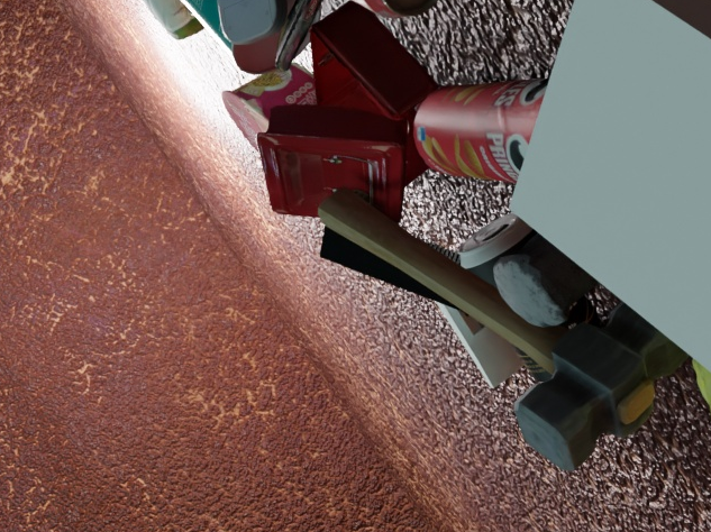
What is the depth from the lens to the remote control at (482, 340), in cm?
103.6
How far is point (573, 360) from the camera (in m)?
0.73
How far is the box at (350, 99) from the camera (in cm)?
91.0
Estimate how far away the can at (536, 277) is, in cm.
82.5
